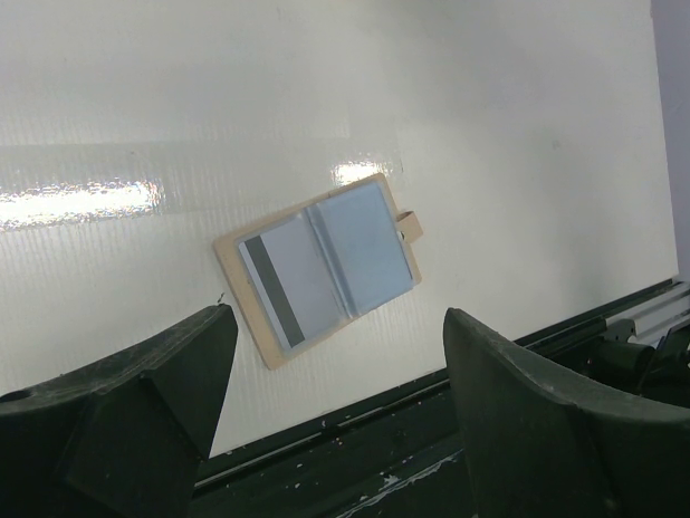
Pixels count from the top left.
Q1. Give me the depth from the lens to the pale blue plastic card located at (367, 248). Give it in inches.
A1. 13.8 inches.

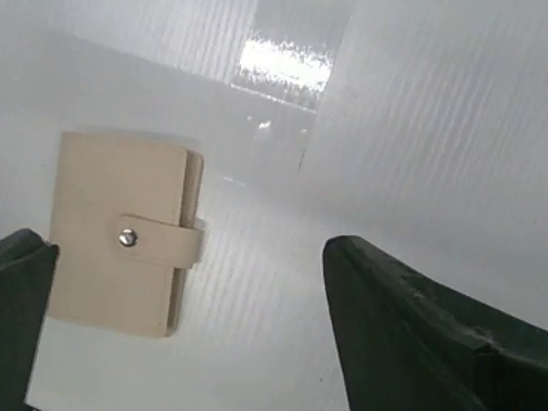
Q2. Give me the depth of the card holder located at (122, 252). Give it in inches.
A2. 12.0 inches.

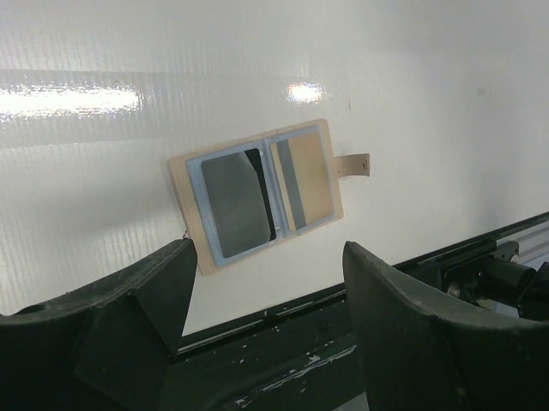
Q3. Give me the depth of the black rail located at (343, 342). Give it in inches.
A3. 15.0 inches.

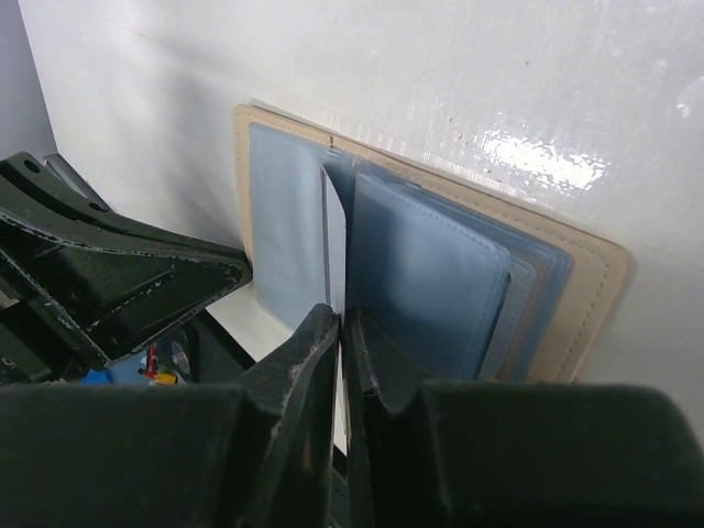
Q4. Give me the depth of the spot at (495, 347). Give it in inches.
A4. 4.7 inches.

